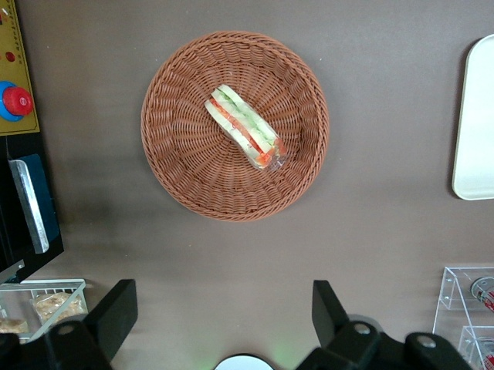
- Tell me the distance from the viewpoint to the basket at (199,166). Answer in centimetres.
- 52.8 cm.
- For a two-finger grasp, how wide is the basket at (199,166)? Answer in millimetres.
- 291 mm.
